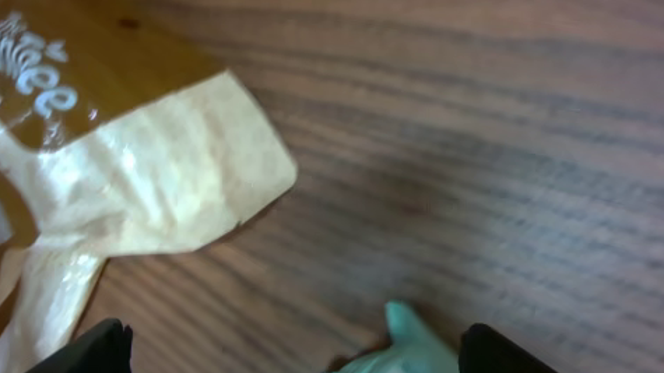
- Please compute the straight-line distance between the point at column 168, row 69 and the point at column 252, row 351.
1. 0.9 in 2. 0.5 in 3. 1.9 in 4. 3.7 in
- 4.
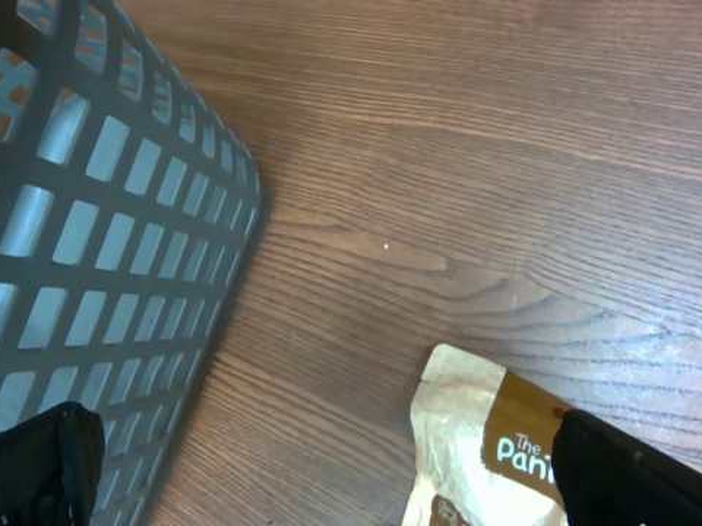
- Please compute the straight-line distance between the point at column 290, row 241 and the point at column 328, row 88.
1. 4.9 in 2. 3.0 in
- 1.
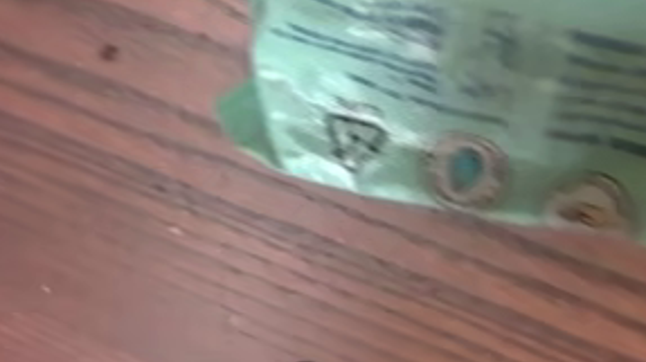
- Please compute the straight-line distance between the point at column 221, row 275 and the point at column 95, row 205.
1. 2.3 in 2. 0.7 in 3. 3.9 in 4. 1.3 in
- 4.
